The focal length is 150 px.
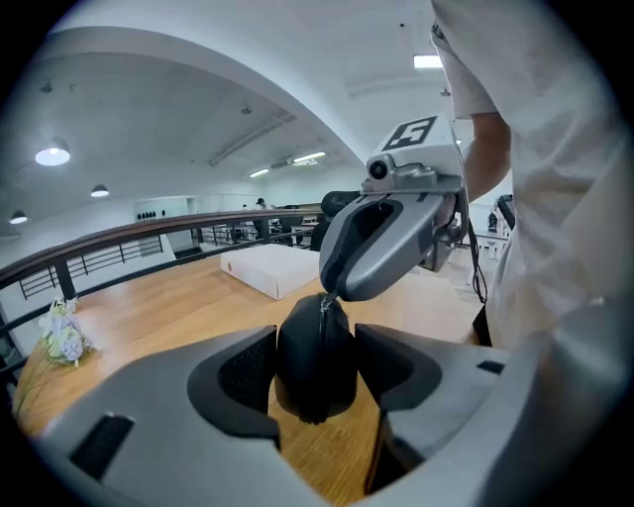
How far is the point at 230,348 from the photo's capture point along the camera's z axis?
0.228ft

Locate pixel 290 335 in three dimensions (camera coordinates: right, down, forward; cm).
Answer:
(-1.8, 6.0, 10.1)

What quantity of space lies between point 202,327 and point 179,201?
5.986 metres

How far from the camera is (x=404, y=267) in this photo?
0.289ft

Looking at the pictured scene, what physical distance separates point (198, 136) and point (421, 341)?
4.945 metres

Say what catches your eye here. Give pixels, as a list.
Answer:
- black glasses case (314, 376)
- wooden table (168, 313)

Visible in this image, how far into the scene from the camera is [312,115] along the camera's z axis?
1392 millimetres

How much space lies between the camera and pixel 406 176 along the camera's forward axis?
4.34 inches

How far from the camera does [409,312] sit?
0.887 feet

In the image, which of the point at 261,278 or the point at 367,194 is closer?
the point at 367,194

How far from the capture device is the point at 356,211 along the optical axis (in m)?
0.135

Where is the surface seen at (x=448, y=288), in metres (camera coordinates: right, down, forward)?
(0.379, 0.102, 0.340)

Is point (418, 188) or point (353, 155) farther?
point (353, 155)

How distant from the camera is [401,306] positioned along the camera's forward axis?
0.961 feet

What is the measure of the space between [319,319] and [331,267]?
0.128ft

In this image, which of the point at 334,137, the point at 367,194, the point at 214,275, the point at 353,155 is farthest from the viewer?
the point at 353,155

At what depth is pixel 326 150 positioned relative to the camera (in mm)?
4037

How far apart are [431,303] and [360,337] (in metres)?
0.307
